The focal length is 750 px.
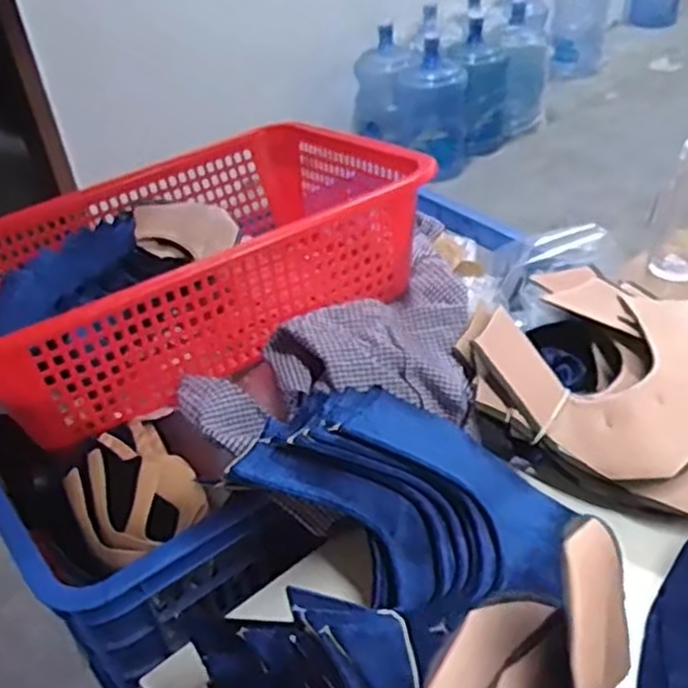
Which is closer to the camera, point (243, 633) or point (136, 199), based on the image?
point (243, 633)

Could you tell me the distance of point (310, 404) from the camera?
550 mm

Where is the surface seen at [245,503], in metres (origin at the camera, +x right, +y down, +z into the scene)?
(-0.074, 0.121, 0.559)

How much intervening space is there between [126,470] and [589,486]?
361 mm

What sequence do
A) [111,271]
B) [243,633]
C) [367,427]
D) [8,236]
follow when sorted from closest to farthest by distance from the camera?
[243,633] < [367,427] < [111,271] < [8,236]

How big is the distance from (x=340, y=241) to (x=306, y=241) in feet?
0.103

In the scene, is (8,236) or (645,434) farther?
(8,236)

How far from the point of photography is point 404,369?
1.966ft

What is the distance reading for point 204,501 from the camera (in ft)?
1.835

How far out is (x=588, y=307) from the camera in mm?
679

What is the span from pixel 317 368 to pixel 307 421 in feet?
0.231

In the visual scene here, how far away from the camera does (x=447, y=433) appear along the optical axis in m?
0.585

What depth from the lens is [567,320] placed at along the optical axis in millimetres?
693

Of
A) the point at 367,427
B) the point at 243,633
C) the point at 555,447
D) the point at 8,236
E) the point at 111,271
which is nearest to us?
the point at 243,633

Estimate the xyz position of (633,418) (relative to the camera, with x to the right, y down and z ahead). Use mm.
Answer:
(225, 59, 582)

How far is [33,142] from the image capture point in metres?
2.165

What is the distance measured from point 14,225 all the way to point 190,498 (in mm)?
360

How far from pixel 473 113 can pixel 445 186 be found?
280 mm

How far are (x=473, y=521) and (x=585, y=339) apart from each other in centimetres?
22.6

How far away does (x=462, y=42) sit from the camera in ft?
8.312

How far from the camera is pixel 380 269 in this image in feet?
2.135

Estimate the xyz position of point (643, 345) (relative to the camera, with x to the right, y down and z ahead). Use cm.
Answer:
(25.2, 0.2, 63.7)

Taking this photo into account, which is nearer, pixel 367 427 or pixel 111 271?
pixel 367 427
